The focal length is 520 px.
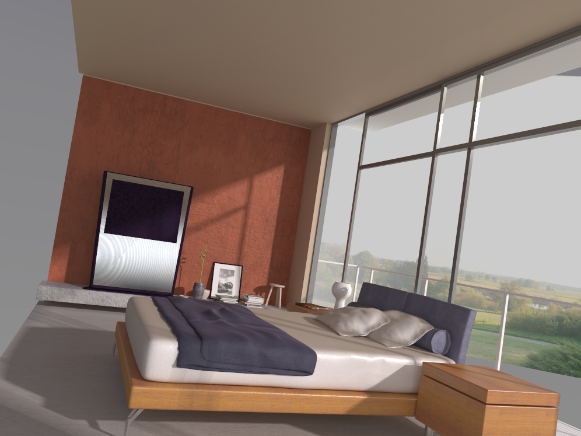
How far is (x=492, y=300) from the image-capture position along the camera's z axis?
2252 centimetres

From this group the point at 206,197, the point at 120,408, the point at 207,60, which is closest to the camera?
the point at 120,408

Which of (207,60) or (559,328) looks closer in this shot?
(207,60)

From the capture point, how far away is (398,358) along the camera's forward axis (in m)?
3.57

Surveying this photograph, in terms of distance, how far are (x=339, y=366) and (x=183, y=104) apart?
5380 millimetres

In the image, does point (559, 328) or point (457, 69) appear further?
point (559, 328)

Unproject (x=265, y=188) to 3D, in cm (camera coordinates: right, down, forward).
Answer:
(-39, -46, 813)

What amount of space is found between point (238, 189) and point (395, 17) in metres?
4.29

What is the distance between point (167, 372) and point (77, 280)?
186 inches

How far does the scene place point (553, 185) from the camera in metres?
22.2

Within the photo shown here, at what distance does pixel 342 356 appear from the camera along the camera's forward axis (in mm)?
3418

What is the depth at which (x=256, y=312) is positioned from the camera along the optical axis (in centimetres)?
472

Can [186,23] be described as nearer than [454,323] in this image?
No

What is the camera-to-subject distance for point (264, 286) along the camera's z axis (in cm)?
812

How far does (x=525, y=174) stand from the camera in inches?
891

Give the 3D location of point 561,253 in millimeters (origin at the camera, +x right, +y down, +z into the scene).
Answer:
(11467, 1507, 21863)

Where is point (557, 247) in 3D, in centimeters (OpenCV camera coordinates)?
(1133, 126, 2193)

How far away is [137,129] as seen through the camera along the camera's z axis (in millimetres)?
7448

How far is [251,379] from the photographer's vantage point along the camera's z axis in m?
3.19

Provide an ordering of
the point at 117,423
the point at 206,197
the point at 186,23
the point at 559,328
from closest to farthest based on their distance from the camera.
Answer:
the point at 117,423 < the point at 186,23 < the point at 206,197 < the point at 559,328

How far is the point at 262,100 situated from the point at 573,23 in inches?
163

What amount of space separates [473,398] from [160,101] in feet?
19.9

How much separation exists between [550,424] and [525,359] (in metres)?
21.1
